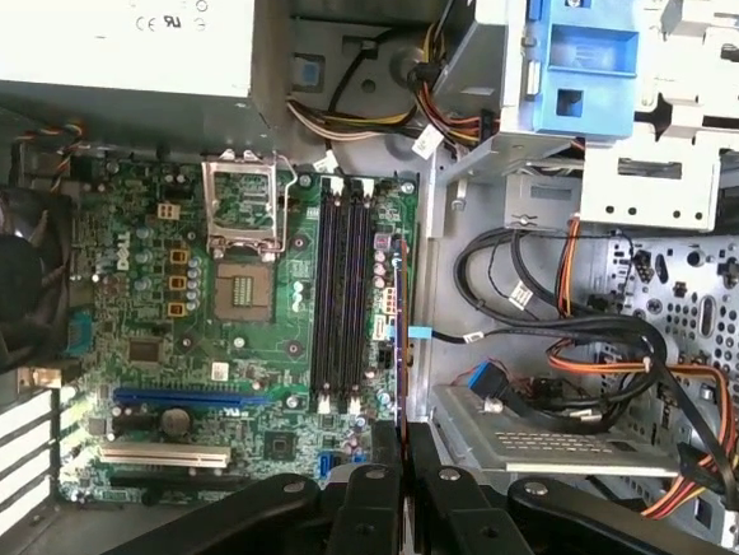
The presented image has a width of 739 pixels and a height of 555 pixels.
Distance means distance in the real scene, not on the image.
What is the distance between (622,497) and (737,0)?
26.8 centimetres

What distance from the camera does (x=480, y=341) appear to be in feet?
1.237

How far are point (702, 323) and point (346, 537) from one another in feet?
0.893

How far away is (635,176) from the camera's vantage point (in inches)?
8.49

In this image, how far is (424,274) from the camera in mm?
368

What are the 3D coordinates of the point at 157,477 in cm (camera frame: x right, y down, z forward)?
(-15.0, 14.1, 35.0)

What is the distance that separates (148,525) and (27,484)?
82 mm

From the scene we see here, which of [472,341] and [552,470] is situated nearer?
[552,470]

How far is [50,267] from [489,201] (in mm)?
288

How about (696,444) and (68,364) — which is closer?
(696,444)

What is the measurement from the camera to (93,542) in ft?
1.038

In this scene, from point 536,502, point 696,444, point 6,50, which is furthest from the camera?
point 696,444

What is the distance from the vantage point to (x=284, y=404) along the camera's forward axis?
35.9 centimetres

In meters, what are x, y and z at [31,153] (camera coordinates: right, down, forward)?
(-0.193, -0.071, 0.284)

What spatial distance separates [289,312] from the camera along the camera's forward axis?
0.356m

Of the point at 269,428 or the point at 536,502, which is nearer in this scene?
the point at 536,502

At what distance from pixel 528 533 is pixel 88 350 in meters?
0.337

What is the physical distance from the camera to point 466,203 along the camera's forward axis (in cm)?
37.1

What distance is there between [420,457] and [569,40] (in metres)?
0.177

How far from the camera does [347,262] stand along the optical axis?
1.144 ft

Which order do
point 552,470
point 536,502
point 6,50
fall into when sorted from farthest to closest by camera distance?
point 552,470 → point 6,50 → point 536,502

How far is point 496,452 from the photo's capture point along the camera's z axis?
25.2cm

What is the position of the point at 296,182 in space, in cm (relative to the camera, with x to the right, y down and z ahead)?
(-5.0, -6.6, 35.1)
